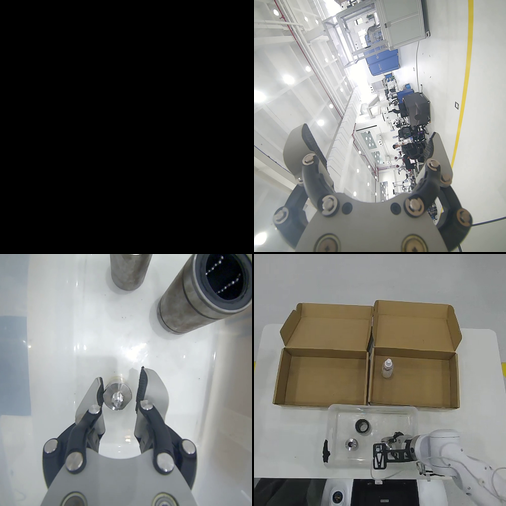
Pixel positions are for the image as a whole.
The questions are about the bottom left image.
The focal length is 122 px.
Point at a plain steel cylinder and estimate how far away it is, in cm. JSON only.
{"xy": [129, 268], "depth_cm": 9.9}
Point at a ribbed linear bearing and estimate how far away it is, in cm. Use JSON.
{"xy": [205, 292], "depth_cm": 7.0}
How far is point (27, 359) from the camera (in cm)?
13.7
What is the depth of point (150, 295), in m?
0.135
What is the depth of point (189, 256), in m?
0.130
